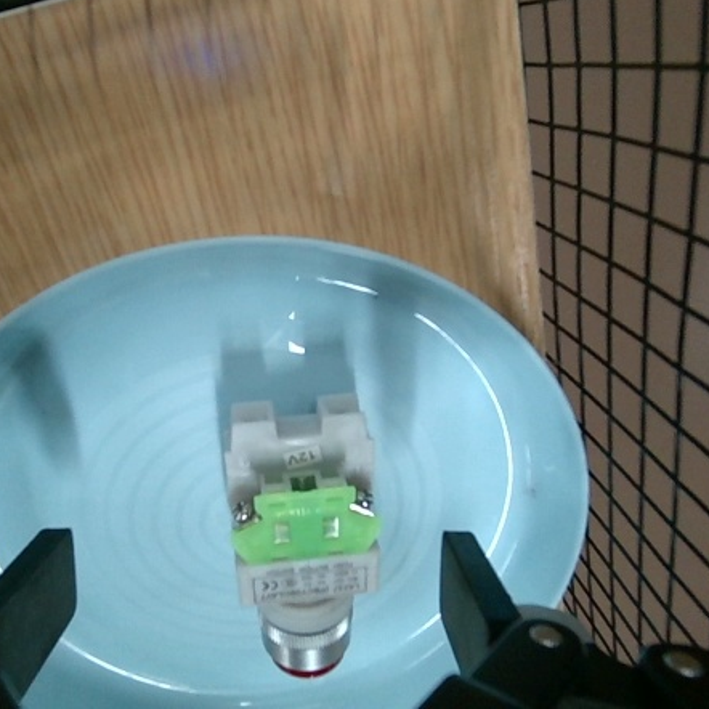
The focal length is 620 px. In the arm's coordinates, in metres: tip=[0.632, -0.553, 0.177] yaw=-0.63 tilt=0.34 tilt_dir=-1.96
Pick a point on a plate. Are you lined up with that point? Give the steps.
Plate: pixel (101, 470)
Where the gripper would land: (257, 565)
Error right in the picture: about -0.042 m
Error up in the picture: about 0.017 m
Picture right, in the arm's axes = (cos(yaw), sin(yaw)) = (cos(-0.63), sin(-0.63)) = (0.808, -0.589)
Picture up, in the arm's axes = (-sin(yaw), cos(yaw)) = (0.589, 0.808)
Move = error right * picture right + error up * picture up = -0.042 * (0.808, -0.589) + 0.017 * (0.589, 0.808) = (-0.024, 0.038) m
New position = tip + move = (0.632, -0.553) + (-0.024, 0.038) = (0.608, -0.515) m
Distance to move = sqrt((-0.024)^2 + 0.038^2) = 0.045 m
Lined up (within 0.02 m)? 0.045 >= 0.02, so no
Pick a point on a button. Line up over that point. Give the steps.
Button: pixel (300, 541)
Where the gripper would land: (257, 565)
Error right in the picture: about 0.011 m
Error up in the picture: about 0.014 m
Picture right, in the arm's axes = (cos(yaw), sin(yaw)) = (cos(-0.63), sin(-0.63)) = (0.808, -0.589)
Picture up, in the arm's axes = (-sin(yaw), cos(yaw)) = (0.589, 0.808)
Move = error right * picture right + error up * picture up = 0.011 * (0.808, -0.589) + 0.014 * (0.589, 0.808) = (0.017, 0.005) m
New position = tip + move = (0.632, -0.553) + (0.017, 0.005) = (0.649, -0.548) m
Distance to move = sqrt(0.017^2 + 0.005^2) = 0.018 m
Lined up before moving (within 0.02 m)? 0.018 < 0.02, so yes
